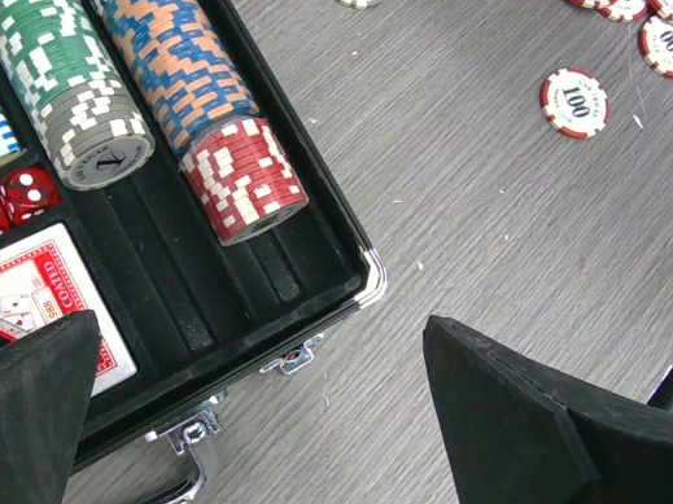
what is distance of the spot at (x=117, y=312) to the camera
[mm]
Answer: 205
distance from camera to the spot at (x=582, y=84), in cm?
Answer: 32.1
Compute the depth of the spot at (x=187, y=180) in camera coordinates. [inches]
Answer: 8.8
